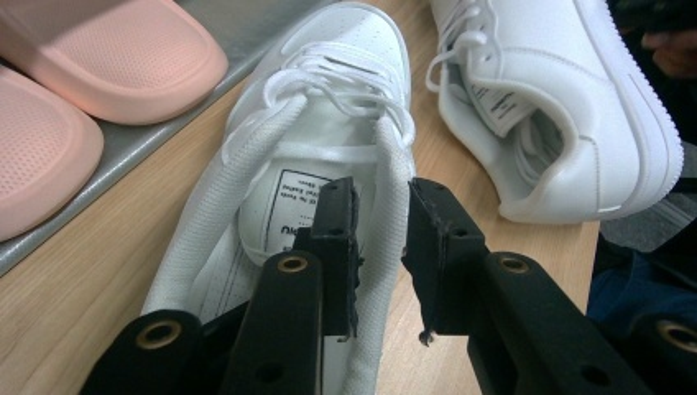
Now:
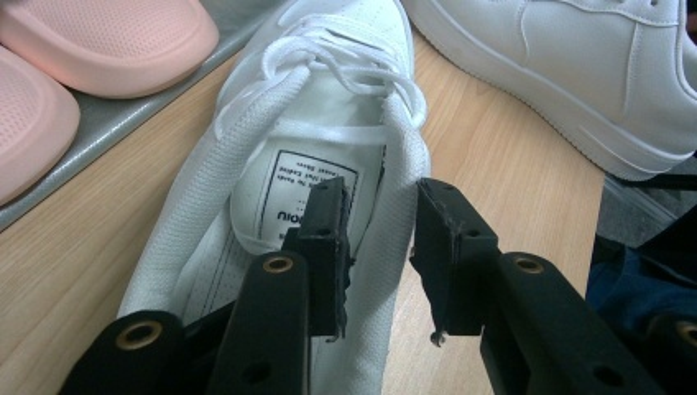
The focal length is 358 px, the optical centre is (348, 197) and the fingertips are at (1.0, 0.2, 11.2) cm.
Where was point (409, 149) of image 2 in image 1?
[397, 167]
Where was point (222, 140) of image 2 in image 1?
[231, 162]
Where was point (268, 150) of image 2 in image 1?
[272, 170]
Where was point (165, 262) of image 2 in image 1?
[180, 273]
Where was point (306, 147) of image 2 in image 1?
[307, 166]
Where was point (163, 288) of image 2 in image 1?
[178, 297]
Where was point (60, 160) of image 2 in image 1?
[86, 183]
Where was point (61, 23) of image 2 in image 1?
[87, 60]
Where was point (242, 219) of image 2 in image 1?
[249, 234]
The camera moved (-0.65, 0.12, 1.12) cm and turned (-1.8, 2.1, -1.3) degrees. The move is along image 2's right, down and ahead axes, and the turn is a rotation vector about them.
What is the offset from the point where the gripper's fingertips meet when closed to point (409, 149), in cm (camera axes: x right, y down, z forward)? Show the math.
In image 1: (397, 167)
Lens distortion: small
With the camera's turn undone = (397, 167) rotated by (1.8, -2.1, 1.3) degrees = (385, 157)
Parallax in x = 385 - 409 = -24 px
Pixels from centre = 385 - 348 = 37 px
Depth = (focal length * move right - pixels from centre * move ahead) / parallax = (358 * (-0.65) - 37 * 1.12) / (-24) = (-232.7 - 41.44) / (-24) = -274.14 / (-24) = 11.4 cm
Right of the camera = (x - centre x) * depth / focal length = (409 - 348) * 11.4 / 358 = 1.9 cm
Down from the camera = (y - centre y) * depth / focal length = (149 - 197) * 11.4 / 358 = -1.5 cm
Offset = (right, down, depth) - fingertips = (1.9, -1.5, 11.4) - (1.0, 0.2, 11.2) = (0.9, -1.7, 0.2) cm
Between the fingers? maybe
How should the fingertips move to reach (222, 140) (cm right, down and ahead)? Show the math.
In image 1: (231, 162)
Lens distortion: small
With the camera's turn undone = (231, 162) rotated by (1.8, -2.1, 1.3) degrees = (217, 147)
Parallax in y = 147 - 140 = 7 px, too small to triangulate
Depth by eye ~ 11.7 cm
Right of the camera = (x - centre x) * depth / focal length = (222 - 348) * 11.7 / 358 = -4.1 cm
Down from the camera = (y - centre y) * depth / focal length = (140 - 197) * 11.7 / 358 = -1.9 cm
Offset = (right, down, depth) - fingertips = (-4.1, -1.9, 11.7) - (1.0, 0.2, 11.2) = (-5.1, -2.1, 0.5) cm
Between the fingers? no
